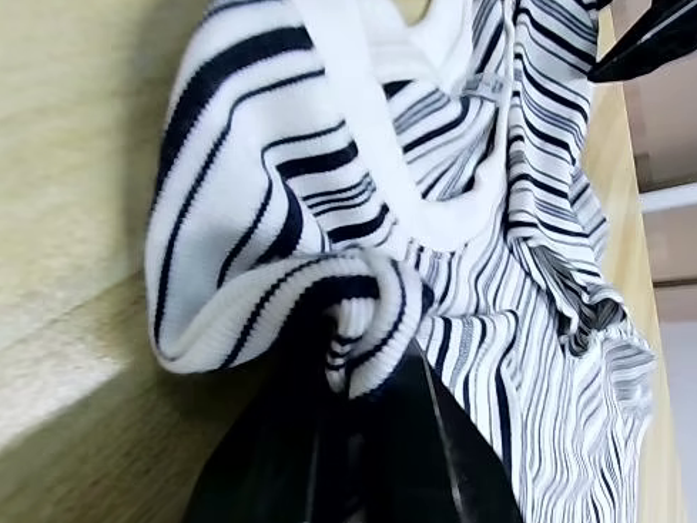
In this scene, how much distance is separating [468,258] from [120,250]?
4.29 inches

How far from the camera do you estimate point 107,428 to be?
6.5 centimetres

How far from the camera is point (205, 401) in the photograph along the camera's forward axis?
0.074 m

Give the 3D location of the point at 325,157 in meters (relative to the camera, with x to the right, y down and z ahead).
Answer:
(-0.004, -0.018, 0.080)

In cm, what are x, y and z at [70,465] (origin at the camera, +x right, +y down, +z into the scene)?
(-4.1, 3.0, 6.2)

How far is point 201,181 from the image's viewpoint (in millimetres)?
68

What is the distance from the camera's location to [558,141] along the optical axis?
229mm

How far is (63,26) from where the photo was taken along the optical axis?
6.8cm

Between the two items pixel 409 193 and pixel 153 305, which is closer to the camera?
pixel 153 305

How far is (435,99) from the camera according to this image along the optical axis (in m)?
0.141

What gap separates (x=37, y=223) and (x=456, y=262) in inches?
4.31

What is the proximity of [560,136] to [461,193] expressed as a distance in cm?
11.3

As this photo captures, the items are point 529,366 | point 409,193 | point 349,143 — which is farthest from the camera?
point 529,366

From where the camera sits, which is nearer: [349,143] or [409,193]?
[349,143]

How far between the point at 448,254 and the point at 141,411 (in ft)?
0.313

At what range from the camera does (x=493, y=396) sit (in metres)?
0.140

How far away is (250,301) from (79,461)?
35 millimetres

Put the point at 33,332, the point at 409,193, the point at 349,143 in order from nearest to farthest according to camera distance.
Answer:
the point at 33,332, the point at 349,143, the point at 409,193

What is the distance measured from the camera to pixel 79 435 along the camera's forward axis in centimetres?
6.3

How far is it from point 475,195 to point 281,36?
3.74 inches

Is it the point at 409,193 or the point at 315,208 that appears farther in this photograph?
the point at 409,193

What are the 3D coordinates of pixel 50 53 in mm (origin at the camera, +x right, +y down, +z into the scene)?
(-43, -30, 67)

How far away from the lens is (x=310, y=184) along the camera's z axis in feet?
0.265
